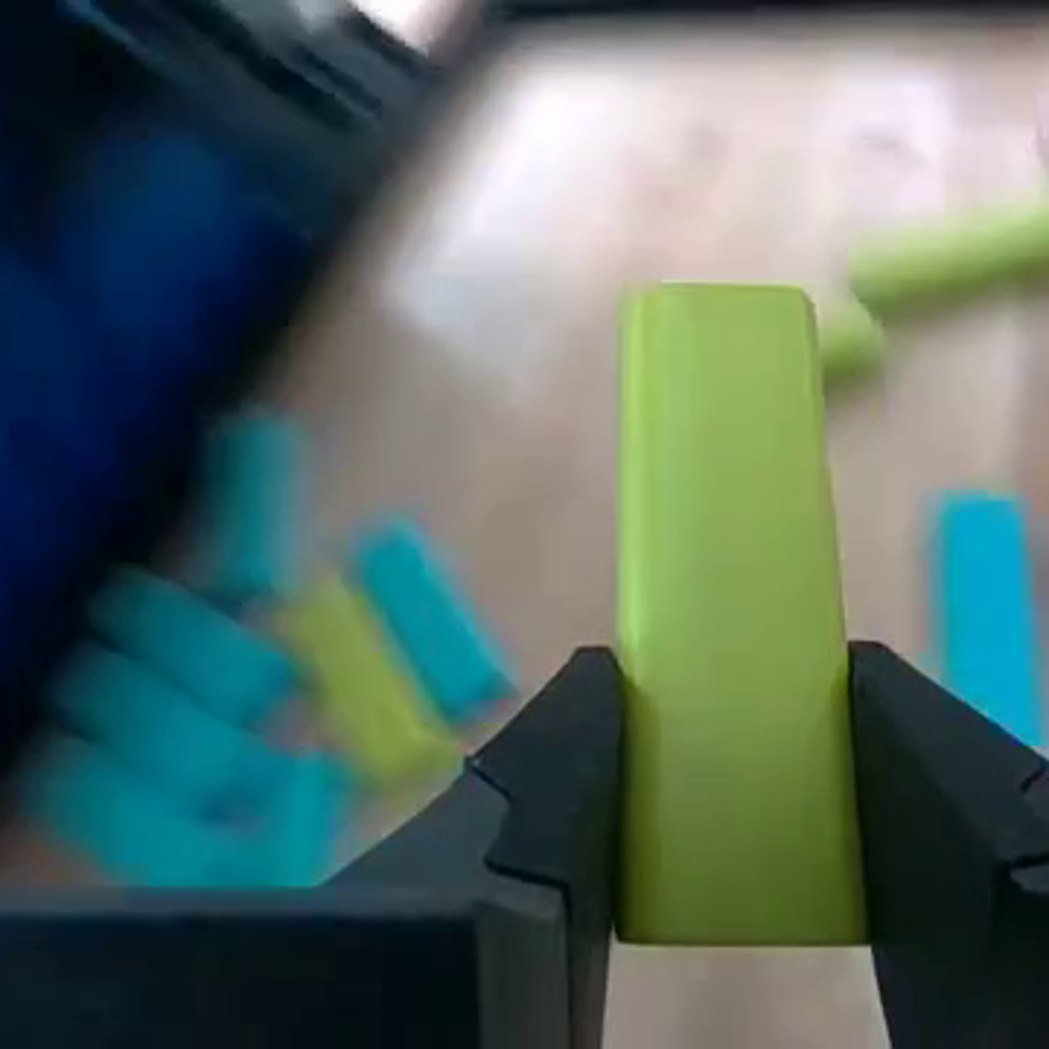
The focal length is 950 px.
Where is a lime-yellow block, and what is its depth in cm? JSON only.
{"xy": [741, 843], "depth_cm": 8.4}
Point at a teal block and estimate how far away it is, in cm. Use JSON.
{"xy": [986, 651], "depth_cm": 23.7}
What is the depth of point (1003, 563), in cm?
24.7
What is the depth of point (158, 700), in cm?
28.6
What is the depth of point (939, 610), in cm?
25.0
